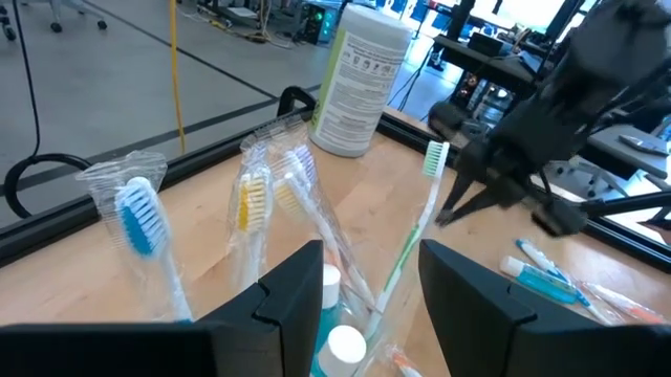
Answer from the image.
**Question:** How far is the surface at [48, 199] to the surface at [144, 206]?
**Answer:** 163.7 cm or so.

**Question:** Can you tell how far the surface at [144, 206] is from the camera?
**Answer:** Its depth is about 12.7 cm.

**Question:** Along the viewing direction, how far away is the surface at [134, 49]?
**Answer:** Looks like 277.7 cm.

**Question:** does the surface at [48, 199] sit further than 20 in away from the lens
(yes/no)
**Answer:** yes

